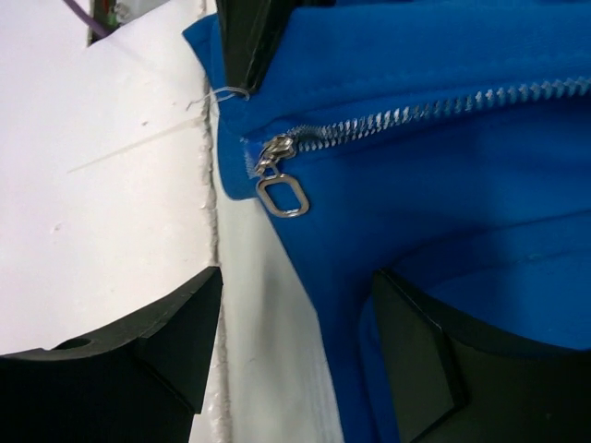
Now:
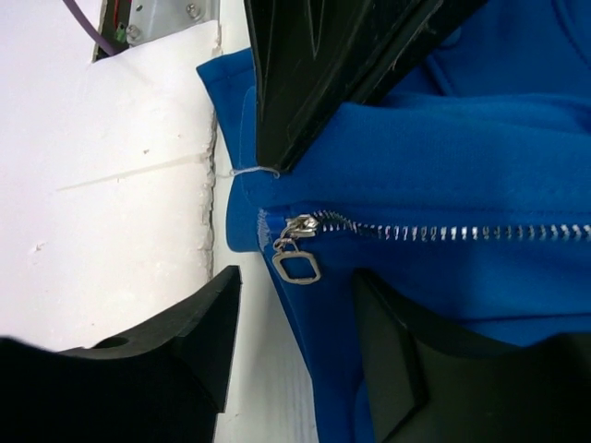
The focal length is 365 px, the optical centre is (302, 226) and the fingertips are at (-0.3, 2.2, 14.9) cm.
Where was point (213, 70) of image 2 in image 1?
[199, 32]
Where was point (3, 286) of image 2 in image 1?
[28, 267]
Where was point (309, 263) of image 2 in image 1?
[293, 190]
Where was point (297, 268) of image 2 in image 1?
[283, 198]
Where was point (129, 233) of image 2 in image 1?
[136, 202]
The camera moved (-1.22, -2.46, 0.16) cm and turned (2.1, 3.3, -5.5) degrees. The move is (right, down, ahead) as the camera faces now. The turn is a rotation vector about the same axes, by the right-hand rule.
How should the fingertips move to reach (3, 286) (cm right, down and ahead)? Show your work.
Same point in image 1: (28, 267)
Lens distortion: small
With the camera's turn undone = (28, 267) rotated by (-2.1, -3.3, 5.5) degrees = (-11, 254)
Disparity in y = 254 − 286 = -32 px
Pixels from centre = 254 − 226 = 28 px
Depth = (focal length × move down − pixels from centre × move ahead) / disparity = (365 × (-2.46) − 28 × 0.16) / (-32) = (-897.9 − 4.48) / (-32) = -902.38 / (-32) = 28.2 cm
Right of the camera ≈ -23.5 cm
Down from the camera ≈ 4.8 cm
From the fingertips = (right, down, depth) − fingertips = (-23.5, 4.8, 28.2) − (-0.3, 2.2, 14.9) = (-23.2, 2.6, 13.3) cm
Would closing now pinch that exact spot? no
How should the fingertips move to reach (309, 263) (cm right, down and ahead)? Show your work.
Same point in image 1: (293, 190)
Lens distortion: small
With the camera's turn undone = (293, 190) rotated by (-2.1, -3.3, 5.5) degrees = (275, 202)
Disparity in y = 202 − 263 = -61 px
Pixels from centre = 202 − 226 = -24 px
Depth = (focal length × move down − pixels from centre × move ahead) / disparity = (365 × (-2.46) − (-24) × 0.16) / (-61) = (-897.9 − (-3.84)) / (-61) = -894.06 / (-61) = 14.7 cm
Right of the camera = (x − centre x) × depth / focal length = (309 − 302) × 14.7 / 365 = 0.3 cm
Down from the camera = (y − centre y) × depth / focal length = (263 − 226) × 14.7 / 365 = 1.5 cm
From the fingertips = (right, down, depth) − fingertips = (0.3, 1.5, 14.7) − (-0.3, 2.2, 14.9) = (0.6, -0.7, -0.2) cm
Would closing now pinch that exact spot? yes
